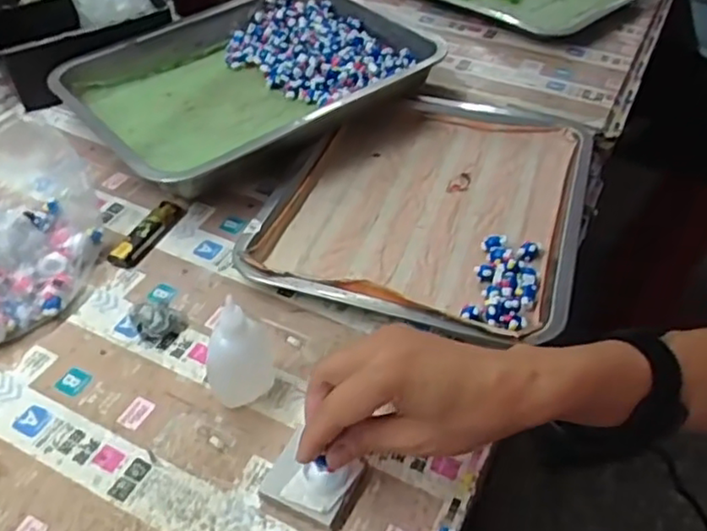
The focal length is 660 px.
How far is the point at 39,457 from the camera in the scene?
1.357 ft

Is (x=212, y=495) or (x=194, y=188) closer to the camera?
(x=212, y=495)

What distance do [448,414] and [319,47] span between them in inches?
18.68

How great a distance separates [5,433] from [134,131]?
12.53 inches

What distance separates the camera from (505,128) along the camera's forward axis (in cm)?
65.4

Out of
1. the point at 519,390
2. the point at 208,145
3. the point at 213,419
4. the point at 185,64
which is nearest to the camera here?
the point at 519,390

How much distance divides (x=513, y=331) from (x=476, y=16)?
456 mm

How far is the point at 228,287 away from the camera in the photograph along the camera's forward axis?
52.3cm

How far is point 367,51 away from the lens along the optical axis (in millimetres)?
678

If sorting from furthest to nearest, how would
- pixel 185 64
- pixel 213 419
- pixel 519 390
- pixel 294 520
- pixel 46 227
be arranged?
pixel 185 64 → pixel 46 227 → pixel 213 419 → pixel 294 520 → pixel 519 390

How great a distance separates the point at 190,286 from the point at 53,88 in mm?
260

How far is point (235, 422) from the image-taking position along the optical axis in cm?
43.5

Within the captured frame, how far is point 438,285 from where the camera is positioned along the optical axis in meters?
0.519

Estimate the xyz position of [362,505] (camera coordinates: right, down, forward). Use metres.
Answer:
(0.006, 0.144, 0.396)

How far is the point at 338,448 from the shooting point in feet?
1.214

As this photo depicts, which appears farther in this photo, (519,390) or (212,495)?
(212,495)

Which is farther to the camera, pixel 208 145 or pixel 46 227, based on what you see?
pixel 208 145

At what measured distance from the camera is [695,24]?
924 millimetres

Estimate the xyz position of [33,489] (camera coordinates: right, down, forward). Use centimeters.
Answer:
(-19.3, 13.5, 39.9)

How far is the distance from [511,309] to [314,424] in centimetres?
18.4

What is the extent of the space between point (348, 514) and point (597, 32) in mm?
621

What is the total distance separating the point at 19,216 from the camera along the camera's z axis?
53.2 centimetres

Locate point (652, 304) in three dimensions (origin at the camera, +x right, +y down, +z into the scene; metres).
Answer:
(0.610, 0.080, 1.344)
